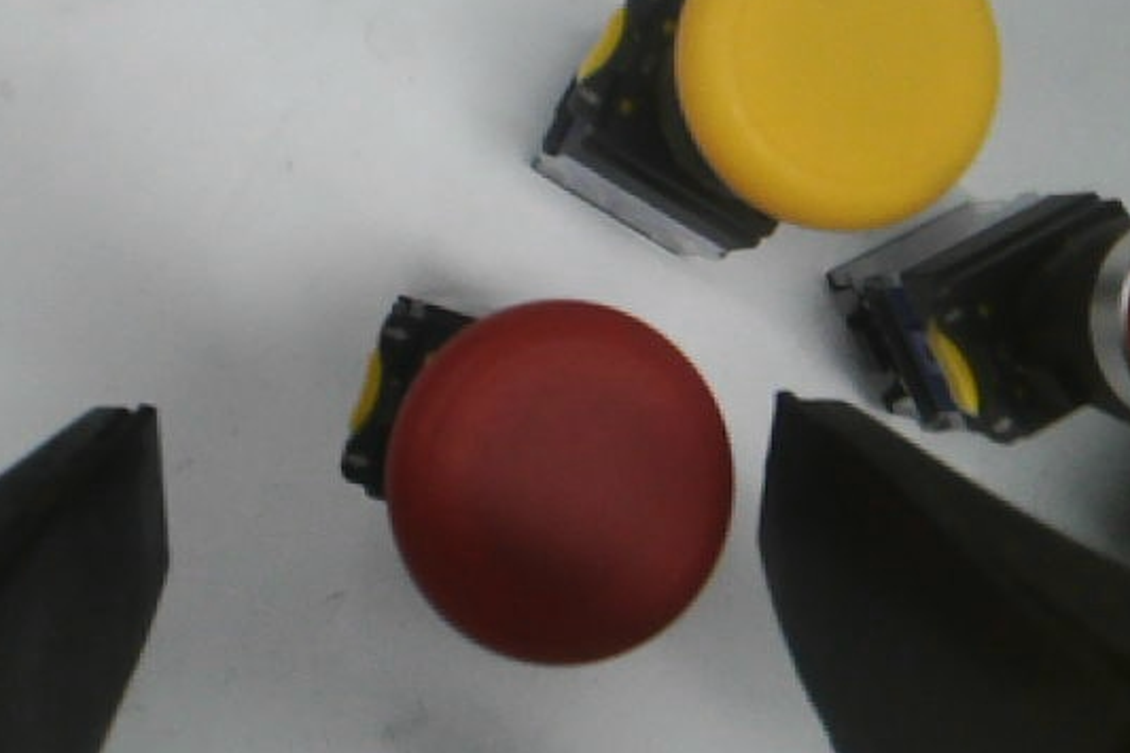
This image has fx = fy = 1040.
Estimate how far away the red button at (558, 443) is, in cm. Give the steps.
Physical span ≈ 3.8 cm
Edge pixels: (558, 302), (558, 662)
Span in the image = 662 - 302 = 360 px
Depth = focal length × physical span / span in the image = 1040 × 3.8 / 360 = 11.0 cm
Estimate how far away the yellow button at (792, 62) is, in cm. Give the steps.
Physical span ≈ 3.7 cm
Edge pixels: (677, 62), (997, 62)
Span in the image = 997 - 677 = 320 px
Depth = focal length × physical span / span in the image = 1040 × 3.7 / 320 = 12.0 cm
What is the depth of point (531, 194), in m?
0.189
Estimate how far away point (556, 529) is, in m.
0.110
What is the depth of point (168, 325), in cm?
17.8
